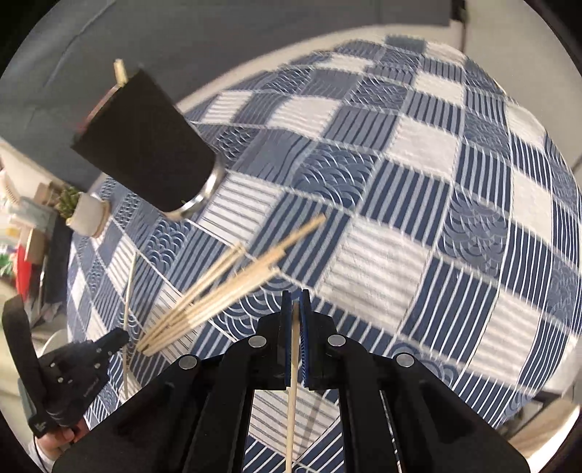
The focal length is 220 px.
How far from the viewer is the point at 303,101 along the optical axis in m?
0.257

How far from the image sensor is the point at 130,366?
0.206 meters

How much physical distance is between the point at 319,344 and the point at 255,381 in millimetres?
27

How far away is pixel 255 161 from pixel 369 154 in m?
0.125

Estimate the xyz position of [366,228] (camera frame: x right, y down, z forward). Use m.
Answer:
(0.064, -0.011, 0.180)

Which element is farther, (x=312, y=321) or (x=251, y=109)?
(x=251, y=109)

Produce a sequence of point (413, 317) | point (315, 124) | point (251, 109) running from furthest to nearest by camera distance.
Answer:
point (251, 109), point (315, 124), point (413, 317)

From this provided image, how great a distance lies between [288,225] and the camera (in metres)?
0.202

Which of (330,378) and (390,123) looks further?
(390,123)

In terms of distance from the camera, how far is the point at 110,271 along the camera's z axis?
0.272 metres

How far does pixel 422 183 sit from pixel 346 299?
0.415 ft

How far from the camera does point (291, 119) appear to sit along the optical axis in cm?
25.0

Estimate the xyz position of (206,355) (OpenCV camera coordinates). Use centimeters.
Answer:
(-8.0, 10.9, 18.4)

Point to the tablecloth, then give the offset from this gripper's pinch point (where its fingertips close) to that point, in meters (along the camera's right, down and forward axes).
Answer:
(437,226), offset (0.125, -0.050, 0.032)

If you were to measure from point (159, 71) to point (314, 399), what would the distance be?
563mm

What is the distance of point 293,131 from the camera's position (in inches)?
9.48

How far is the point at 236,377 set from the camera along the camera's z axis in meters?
0.054

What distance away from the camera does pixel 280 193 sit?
0.217 metres
